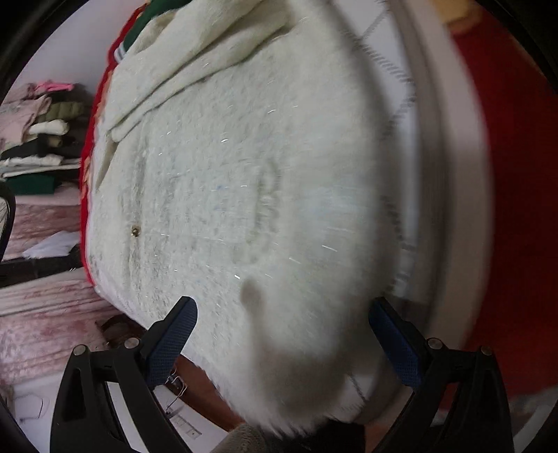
Input: In this image, which is closer: the fluffy cream-white garment @ (226, 194) or pixel (355, 288)? Tell me briefly.
Output: Of the fluffy cream-white garment @ (226, 194) and pixel (355, 288), the lower depth value goes to pixel (355, 288).
Input: The fluffy cream-white garment @ (226, 194) is how far from pixel (344, 298)? Measure in cm. Round it. Tell me briefly.
Output: Straight-line distance, pixel (344, 298) to the fluffy cream-white garment @ (226, 194): 12 cm.
Input: Pixel (211, 282) or pixel (314, 185): which one is nearer the camera? Tell me briefly.
Output: Pixel (211, 282) and pixel (314, 185) differ in depth, and the closer of them is pixel (314, 185).
Input: How far off is pixel (254, 263) from whoever took this picture? Measure in cm. Round it. Tell me briefly.
Output: The z-distance from the camera to pixel (254, 263) is 15 cm.
Input: What distance separates pixel (365, 296) from the camera? Measure in cm. Round it. Tell me briefly.
Output: Along the camera's viewing axis, pixel (365, 296) is 11 cm out.
Input: Check whether the distance from the camera to pixel (357, 133) exceeds 20 cm.
Output: no
Input: how far is pixel (254, 263) from pixel (365, 296) in real life
Measure in cm. Round it. Tell me briefly.
Output: distance from pixel (365, 296) to pixel (254, 263) is roughly 8 cm
